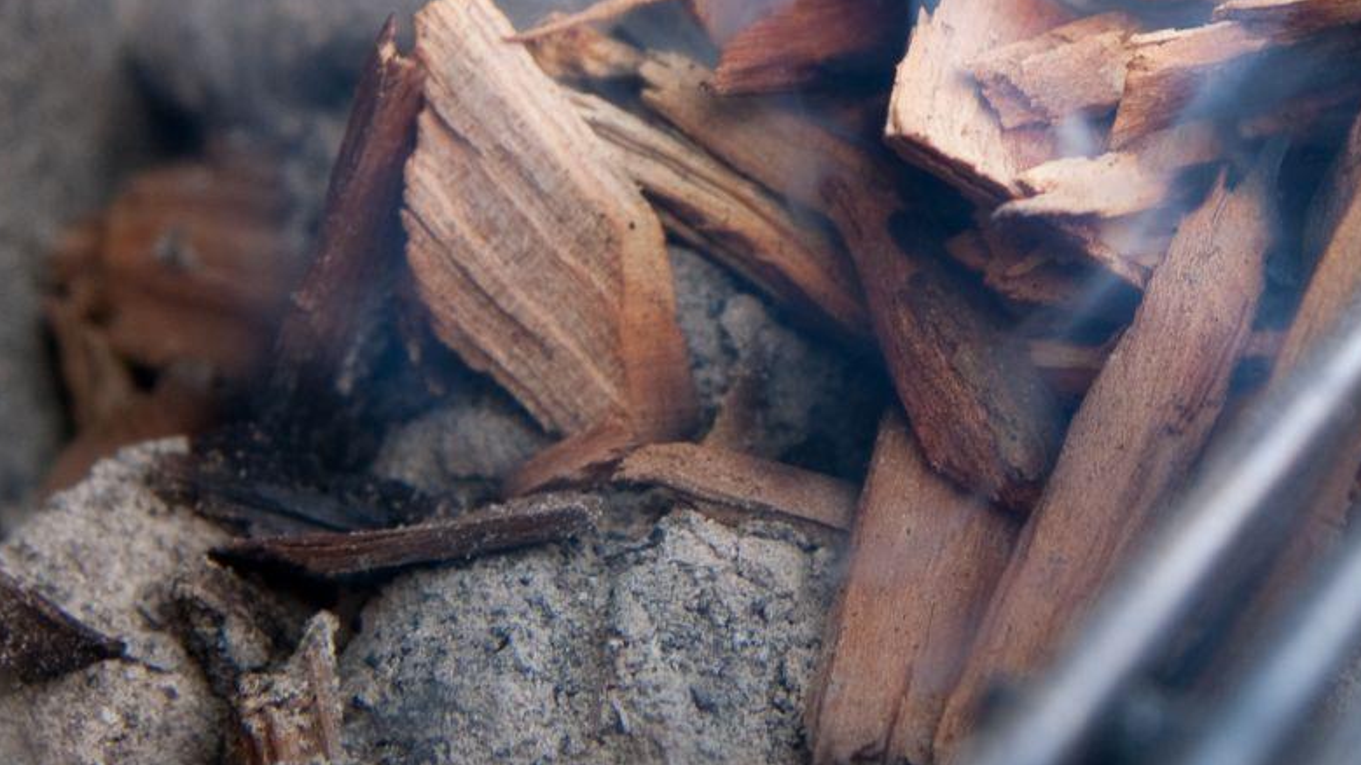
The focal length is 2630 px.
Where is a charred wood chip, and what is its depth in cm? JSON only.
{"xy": [414, 540], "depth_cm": 25.6}
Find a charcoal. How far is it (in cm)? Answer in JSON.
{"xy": [131, 699], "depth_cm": 24.9}
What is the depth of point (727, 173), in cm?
27.5
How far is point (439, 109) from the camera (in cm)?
27.1
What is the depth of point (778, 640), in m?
0.248
